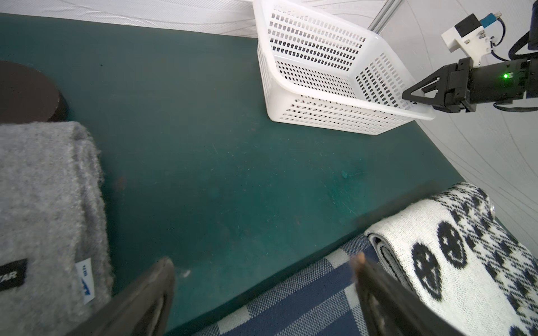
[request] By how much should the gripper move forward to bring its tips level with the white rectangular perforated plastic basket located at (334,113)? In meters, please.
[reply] 0.269 m or so.
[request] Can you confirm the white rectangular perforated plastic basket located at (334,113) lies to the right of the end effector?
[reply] yep
